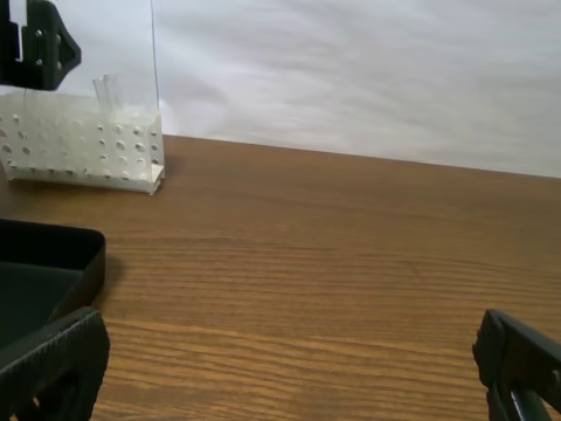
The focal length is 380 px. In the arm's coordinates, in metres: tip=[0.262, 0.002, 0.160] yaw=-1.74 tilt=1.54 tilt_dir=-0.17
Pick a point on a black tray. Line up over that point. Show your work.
Black tray: pixel (9, 273)
Where the gripper would land: below the image
Error right in the image ≈ -0.234 m
Error up in the image ≈ 0.187 m
Image right, in the arm's axes = (cos(yaw), sin(yaw)) = (cos(-1.74), sin(-1.74)) = (-0.168, -0.986)
Image up, in the arm's axes = (-sin(yaw), cos(yaw)) = (0.986, -0.168)
Move = error right × image right + error up × image up = -0.234 × (-0.168, -0.986) + 0.187 × (0.986, -0.168) = (0.224, 0.199) m
Target = tip + move = (0.262, 0.002) + (0.224, 0.199) = (0.486, 0.201) m
Length of the move = √(0.224² + 0.199²) = 0.300 m
Lined up before the move (within 0.02 m)? 0.300 ≥ 0.02, so no
